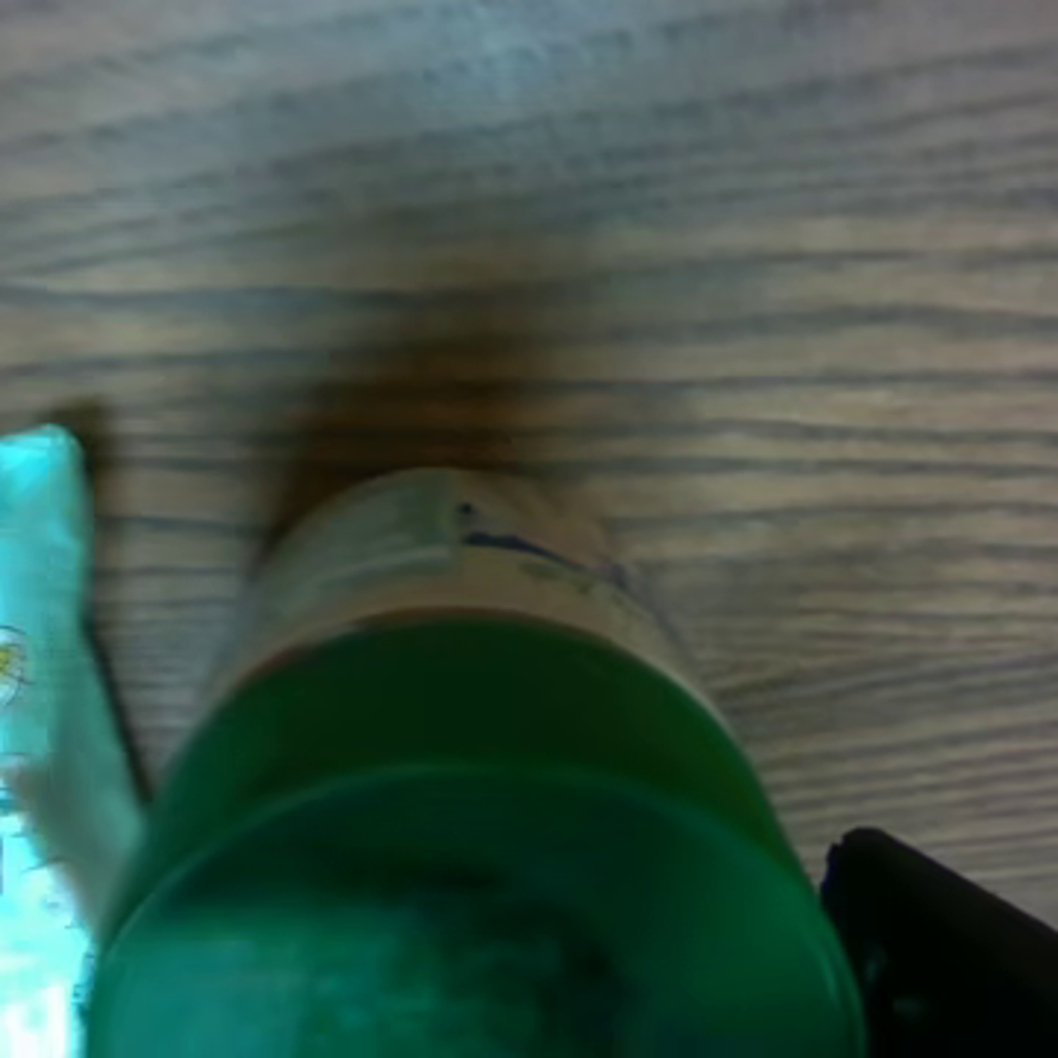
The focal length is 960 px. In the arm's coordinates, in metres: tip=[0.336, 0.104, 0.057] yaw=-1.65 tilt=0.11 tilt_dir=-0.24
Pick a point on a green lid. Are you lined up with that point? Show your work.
Green lid: pixel (465, 865)
Where the gripper would land: (409, 617)
Error right in the image: about 0.003 m
Error up in the image: about 0.017 m (measured parallel to the ground, though from here the point appears below the landing spot)
Image right, in the arm's axes = (cos(yaw), sin(yaw)) = (cos(-1.65), sin(-1.65)) = (-0.079, -0.997)
Image up, in the arm's axes = (-sin(yaw), cos(yaw)) = (0.997, -0.079)
Move = error right * image right + error up * image up = 0.003 * (-0.079, -0.997) + 0.017 * (0.997, -0.079) = (0.017, -0.004) m
New position = tip + move = (0.336, 0.104) + (0.017, -0.004) = (0.353, 0.100) m
Distance to move = sqrt(0.017^2 + (-0.004)^2) = 0.017 m
Lined up (within 0.02 m)? 0.017 < 0.02, so yes
